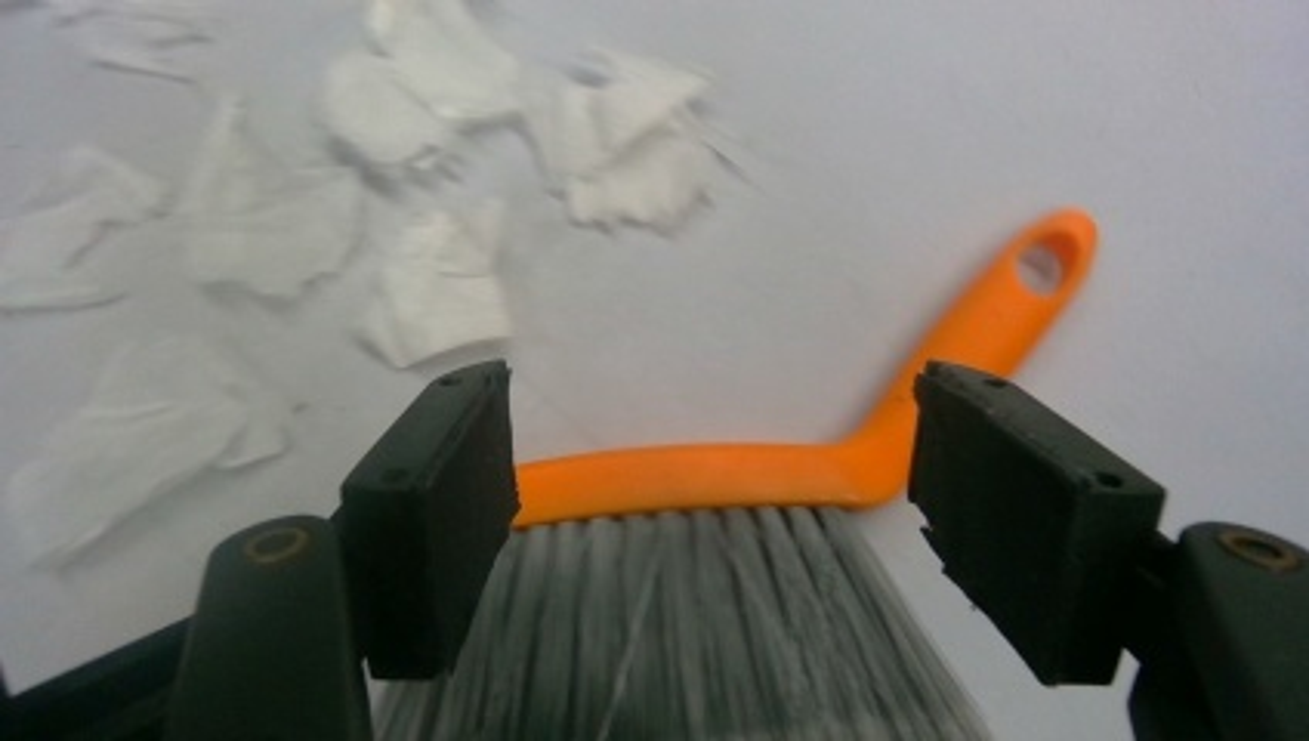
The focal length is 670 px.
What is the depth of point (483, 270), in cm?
18.9
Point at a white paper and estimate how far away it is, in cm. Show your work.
Location: (439, 313)
Edges: (378, 289), (499, 282)
Size in the image = √((499 − 378)² + (289 − 282)²) = 121 px
Physical size ≈ 3.4 cm
Depth = focal length × physical size / size in the image = 670 × 3.4 / 121 = 18.8 cm
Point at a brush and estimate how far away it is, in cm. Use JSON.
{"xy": [693, 615], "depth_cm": 15.7}
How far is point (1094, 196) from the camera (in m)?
0.213
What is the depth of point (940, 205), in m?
0.211
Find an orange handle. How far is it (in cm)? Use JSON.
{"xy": [847, 470], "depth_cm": 16.7}
